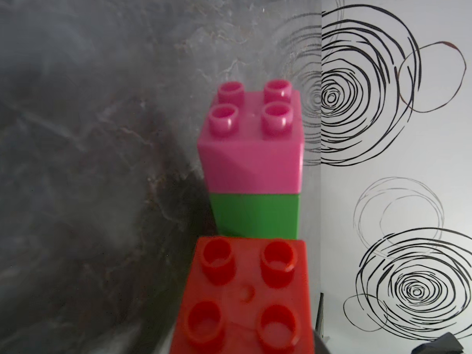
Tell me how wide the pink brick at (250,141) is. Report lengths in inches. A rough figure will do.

Just about 1 in.

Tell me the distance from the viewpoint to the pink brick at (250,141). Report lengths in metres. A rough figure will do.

Depth: 0.07 m.

